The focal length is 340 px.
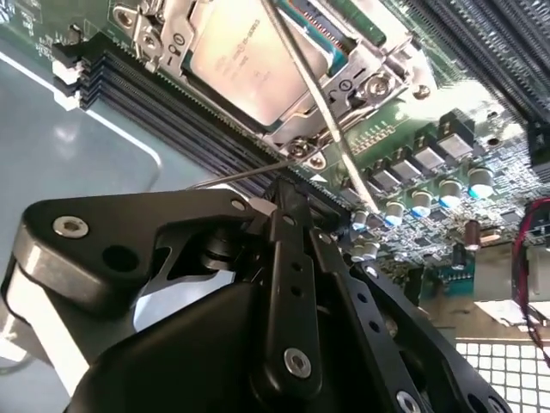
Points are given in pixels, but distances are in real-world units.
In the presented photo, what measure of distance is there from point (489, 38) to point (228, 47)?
76 mm

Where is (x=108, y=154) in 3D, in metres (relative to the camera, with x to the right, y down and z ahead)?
(-0.084, -0.026, 0.171)

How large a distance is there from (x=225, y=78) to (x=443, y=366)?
11.2 cm

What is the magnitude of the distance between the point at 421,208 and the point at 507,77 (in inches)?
2.45

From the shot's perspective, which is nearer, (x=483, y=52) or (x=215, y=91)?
(x=483, y=52)

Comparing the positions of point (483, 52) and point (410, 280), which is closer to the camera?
point (483, 52)

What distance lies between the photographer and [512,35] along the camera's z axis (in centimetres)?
8.5

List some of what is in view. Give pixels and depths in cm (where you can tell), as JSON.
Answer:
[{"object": "thin metal locking lever", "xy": [322, 103]}, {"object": "cpu cover", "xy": [361, 82], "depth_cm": 10.7}]

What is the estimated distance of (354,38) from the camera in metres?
0.098

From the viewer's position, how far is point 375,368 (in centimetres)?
6.7

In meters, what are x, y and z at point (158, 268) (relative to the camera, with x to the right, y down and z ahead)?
(-0.032, 0.017, 0.093)

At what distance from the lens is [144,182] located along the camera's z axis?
0.177m

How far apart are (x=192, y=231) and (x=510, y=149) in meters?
0.109

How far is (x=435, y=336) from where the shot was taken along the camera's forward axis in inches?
3.71

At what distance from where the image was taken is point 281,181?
14.6 centimetres

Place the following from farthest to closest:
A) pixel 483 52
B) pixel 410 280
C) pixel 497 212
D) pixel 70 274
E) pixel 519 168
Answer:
1. pixel 410 280
2. pixel 497 212
3. pixel 519 168
4. pixel 483 52
5. pixel 70 274

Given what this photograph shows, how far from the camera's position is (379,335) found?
0.078 meters

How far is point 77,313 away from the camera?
65mm
